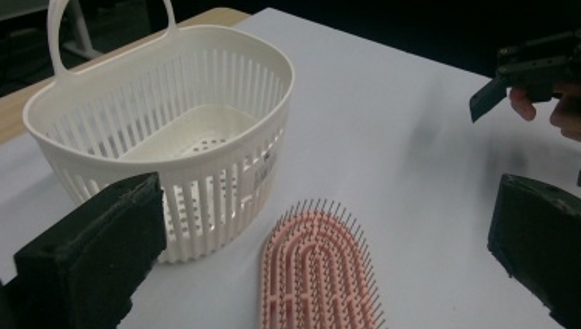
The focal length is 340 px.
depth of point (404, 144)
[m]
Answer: approx. 0.35 m
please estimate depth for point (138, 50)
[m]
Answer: approx. 0.23 m
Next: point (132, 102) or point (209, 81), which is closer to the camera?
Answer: point (132, 102)
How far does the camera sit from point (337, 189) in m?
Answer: approx. 0.30 m
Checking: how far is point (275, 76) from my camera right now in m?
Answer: approx. 0.25 m
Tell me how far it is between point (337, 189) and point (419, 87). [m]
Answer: approx. 0.24 m
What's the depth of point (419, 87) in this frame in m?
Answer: approx. 0.45 m
